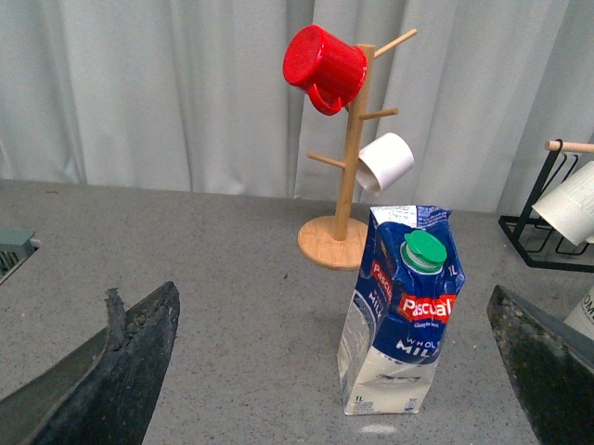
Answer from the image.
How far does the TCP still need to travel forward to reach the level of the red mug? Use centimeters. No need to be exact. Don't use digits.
thirty-four centimetres
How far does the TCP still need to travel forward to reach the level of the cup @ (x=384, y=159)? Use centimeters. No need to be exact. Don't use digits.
forty-one centimetres
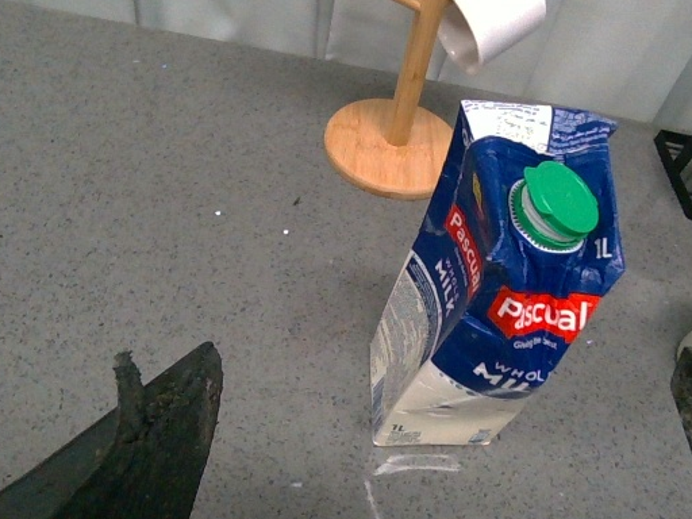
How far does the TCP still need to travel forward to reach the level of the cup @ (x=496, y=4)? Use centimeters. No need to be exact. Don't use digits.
thirty-six centimetres
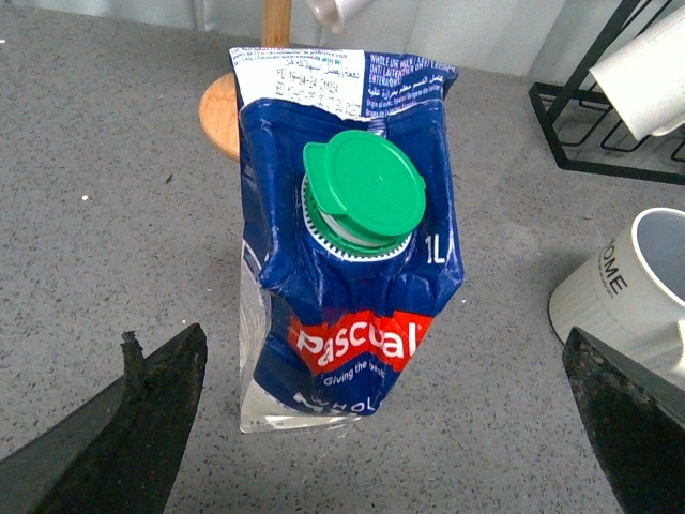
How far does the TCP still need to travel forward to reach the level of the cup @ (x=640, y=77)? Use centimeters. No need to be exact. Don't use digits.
thirty centimetres
